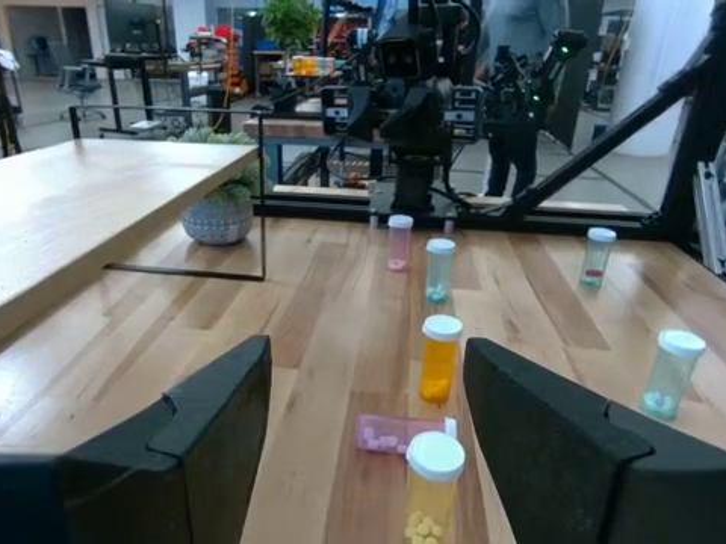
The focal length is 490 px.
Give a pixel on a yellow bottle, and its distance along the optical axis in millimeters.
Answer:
(433, 485), 233 millimeters

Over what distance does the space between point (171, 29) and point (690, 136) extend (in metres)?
4.655

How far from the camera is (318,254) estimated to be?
617 millimetres

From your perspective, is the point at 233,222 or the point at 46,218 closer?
the point at 46,218

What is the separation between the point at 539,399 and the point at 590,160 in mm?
675

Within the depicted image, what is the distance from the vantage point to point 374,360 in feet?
1.352

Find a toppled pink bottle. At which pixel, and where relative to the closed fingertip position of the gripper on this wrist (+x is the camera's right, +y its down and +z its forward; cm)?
[387, 435], offset (1.3, 8.9, 21.6)

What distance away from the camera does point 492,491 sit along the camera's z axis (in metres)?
0.294

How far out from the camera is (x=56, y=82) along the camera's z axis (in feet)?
14.396

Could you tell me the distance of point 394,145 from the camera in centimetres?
66.5

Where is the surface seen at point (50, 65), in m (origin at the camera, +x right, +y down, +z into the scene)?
(-2.908, -1.924, 4.365)

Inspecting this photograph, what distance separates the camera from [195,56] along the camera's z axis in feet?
14.325

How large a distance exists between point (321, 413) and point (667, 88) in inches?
23.76

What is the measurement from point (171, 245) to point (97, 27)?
4895 mm

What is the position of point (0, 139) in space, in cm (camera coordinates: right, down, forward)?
(-308.7, -112.9, 396.2)

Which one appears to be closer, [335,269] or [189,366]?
[189,366]

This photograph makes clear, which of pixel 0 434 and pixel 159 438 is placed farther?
pixel 0 434

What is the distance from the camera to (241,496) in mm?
80

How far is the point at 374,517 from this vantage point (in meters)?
0.274
